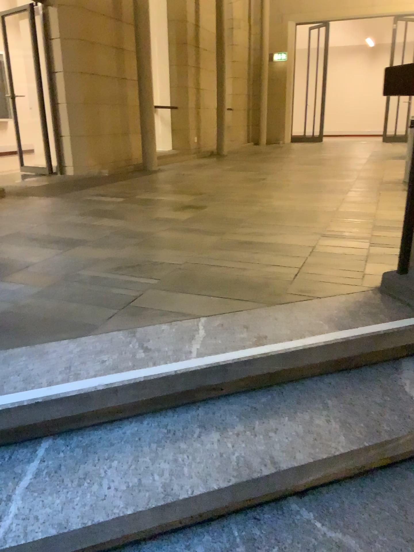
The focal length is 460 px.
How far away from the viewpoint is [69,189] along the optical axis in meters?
4.95

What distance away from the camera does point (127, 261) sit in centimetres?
250

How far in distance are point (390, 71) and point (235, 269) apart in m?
1.11

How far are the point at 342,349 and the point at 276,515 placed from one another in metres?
0.60

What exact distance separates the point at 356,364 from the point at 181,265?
1.05 m

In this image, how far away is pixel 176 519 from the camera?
3.95 feet

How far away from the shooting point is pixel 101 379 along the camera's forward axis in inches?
53.8

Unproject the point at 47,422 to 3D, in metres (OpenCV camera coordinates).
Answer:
(-0.46, 0.45, 1.35)

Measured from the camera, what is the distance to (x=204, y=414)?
1451 mm

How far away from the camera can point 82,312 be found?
6.11 feet

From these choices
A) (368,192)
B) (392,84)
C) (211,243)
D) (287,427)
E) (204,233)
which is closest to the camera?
(287,427)

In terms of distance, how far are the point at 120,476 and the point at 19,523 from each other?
10.1 inches

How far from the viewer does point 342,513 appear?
4.18 feet

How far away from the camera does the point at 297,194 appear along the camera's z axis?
4.50 meters

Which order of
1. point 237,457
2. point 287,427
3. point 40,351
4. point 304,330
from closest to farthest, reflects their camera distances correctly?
point 237,457 < point 287,427 < point 40,351 < point 304,330

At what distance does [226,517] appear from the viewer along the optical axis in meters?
1.27

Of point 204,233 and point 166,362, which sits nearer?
point 166,362

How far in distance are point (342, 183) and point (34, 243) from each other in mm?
3412

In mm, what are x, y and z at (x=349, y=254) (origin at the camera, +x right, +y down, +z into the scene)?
(800, -87, 2568)

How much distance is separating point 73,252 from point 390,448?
1978mm

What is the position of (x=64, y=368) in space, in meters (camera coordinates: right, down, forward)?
(-0.44, 0.31, 1.44)

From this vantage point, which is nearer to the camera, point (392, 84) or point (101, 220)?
point (392, 84)

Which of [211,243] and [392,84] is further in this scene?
[211,243]
